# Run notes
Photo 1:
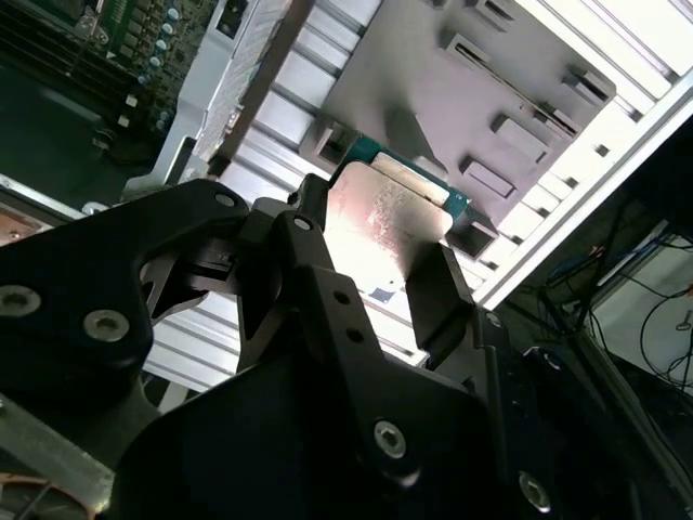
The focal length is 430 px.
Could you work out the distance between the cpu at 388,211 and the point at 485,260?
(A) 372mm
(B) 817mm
A
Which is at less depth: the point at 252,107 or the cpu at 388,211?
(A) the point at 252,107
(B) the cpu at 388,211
B
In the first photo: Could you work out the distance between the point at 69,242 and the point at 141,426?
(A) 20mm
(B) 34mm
B
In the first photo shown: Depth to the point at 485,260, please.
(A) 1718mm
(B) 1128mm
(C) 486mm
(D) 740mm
C
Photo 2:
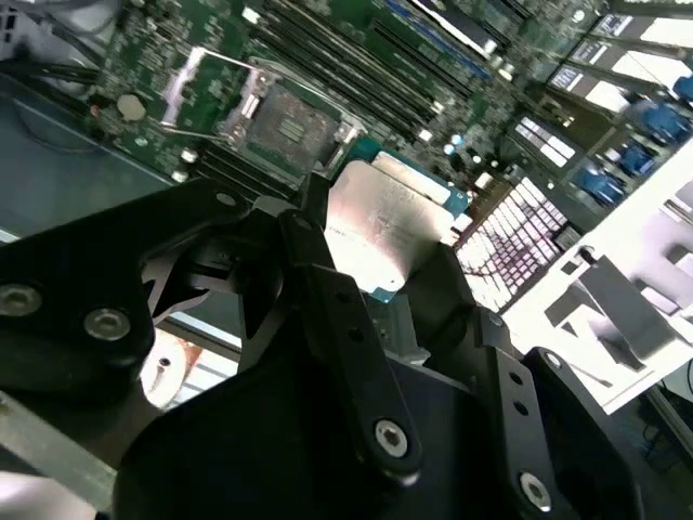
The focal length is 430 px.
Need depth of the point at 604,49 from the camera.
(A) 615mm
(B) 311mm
B
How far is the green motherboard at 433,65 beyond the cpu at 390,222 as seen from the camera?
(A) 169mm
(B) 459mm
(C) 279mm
A
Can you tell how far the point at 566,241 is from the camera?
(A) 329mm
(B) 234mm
B
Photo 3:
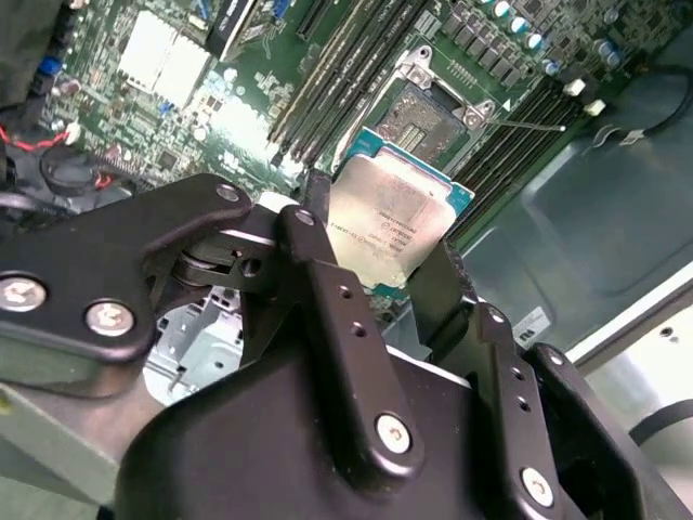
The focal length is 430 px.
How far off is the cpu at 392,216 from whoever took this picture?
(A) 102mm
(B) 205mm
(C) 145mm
C
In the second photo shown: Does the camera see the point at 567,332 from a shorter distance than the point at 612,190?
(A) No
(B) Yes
A
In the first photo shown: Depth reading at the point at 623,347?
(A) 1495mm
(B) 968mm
A
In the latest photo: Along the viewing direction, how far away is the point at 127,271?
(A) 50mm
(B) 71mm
B
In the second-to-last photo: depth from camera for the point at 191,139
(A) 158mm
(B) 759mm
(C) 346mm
C
